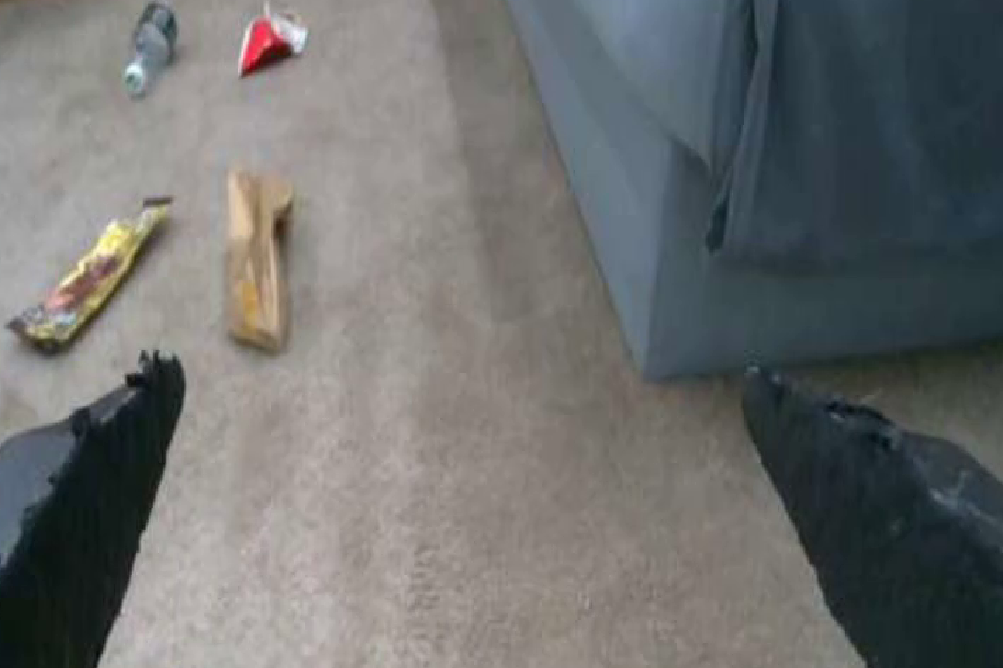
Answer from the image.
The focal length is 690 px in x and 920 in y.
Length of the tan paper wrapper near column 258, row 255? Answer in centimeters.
Best guess, 17.5cm.

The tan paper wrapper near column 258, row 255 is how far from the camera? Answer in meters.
Roughly 0.674m from the viewpoint.

